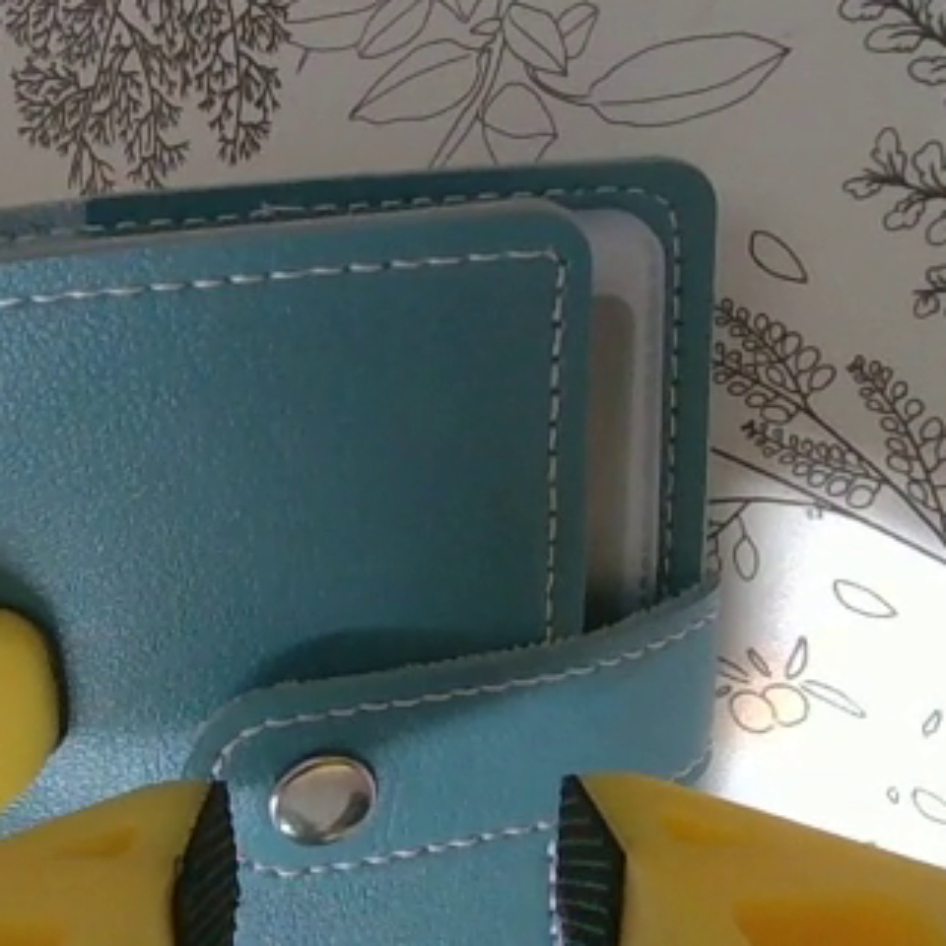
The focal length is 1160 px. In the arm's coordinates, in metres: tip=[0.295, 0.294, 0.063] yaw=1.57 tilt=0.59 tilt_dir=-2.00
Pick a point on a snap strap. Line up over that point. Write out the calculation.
Snap strap: pixel (406, 790)
Going straight down, the gripper lands at: (458, 771)
Offset right in the picture ≈ -0.004 m
Offset up in the picture ≈ -0.003 m
Picture right, in the arm's axes = (cos(yaw), sin(yaw)) = (cos(1.57), sin(1.57)) = (0.001, 1.000)
Picture up, in the arm's axes = (-sin(yaw), cos(yaw)) = (-1.000, 0.001)
Move = offset right × picture right + offset up × picture up = -0.004 × (0.001, 1.000) + (-0.003) × (-1.000, 0.001) = (0.003, -0.004) m
New position = tip + move = (0.295, 0.294) + (0.003, -0.004) = (0.298, 0.290) m
Distance to move = √(0.003² + (-0.004)²) = 0.005 m
Lined up already (within 0.02 m)? 0.005 < 0.02, so yes
